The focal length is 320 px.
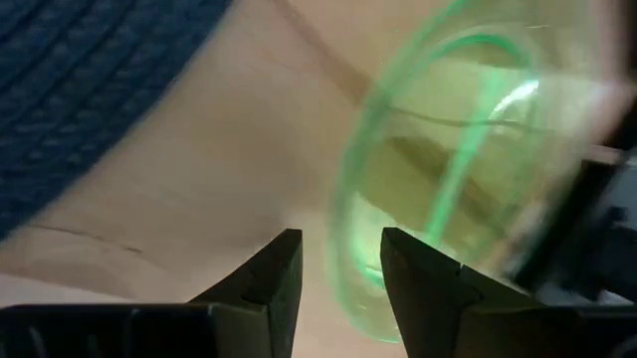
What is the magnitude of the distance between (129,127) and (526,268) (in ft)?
0.82

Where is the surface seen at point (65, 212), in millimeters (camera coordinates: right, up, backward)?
(-57, -7, -72)

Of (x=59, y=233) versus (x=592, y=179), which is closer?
(x=59, y=233)

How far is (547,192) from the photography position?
0.669 ft

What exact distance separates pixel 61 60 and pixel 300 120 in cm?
5.7

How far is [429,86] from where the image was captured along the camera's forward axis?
119 millimetres

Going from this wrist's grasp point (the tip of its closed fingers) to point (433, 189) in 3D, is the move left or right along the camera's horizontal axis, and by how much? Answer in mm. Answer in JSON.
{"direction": "right", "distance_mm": 41}

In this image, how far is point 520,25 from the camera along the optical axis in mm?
134

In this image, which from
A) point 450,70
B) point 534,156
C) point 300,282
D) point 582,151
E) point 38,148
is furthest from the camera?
point 582,151

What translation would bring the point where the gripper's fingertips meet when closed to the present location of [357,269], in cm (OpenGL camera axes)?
(0.7, -1.8, -2.4)

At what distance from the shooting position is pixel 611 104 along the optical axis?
0.690 feet

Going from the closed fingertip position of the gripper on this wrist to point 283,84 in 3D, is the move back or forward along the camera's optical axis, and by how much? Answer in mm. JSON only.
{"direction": "back", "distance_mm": 20}

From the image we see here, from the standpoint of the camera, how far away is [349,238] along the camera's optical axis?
0.12 meters

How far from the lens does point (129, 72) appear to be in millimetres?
67

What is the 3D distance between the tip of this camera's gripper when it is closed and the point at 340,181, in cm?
1.9

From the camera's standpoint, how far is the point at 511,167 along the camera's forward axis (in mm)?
170

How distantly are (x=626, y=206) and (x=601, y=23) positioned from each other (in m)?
0.12

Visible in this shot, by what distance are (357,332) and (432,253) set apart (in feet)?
0.27

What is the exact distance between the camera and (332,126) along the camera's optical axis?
0.10m

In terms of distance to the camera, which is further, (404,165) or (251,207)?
(404,165)

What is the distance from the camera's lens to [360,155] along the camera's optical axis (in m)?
0.11

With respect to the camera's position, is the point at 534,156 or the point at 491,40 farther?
the point at 534,156

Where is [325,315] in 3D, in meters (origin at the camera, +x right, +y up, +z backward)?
(0.004, -0.055, -0.132)

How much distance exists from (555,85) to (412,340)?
6.16 inches

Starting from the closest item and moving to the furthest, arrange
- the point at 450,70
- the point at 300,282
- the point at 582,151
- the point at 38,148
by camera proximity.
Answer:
the point at 38,148, the point at 300,282, the point at 450,70, the point at 582,151

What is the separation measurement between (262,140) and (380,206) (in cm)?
5.8

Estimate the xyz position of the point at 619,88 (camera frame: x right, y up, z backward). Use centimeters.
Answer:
(19.8, 6.1, -20.8)
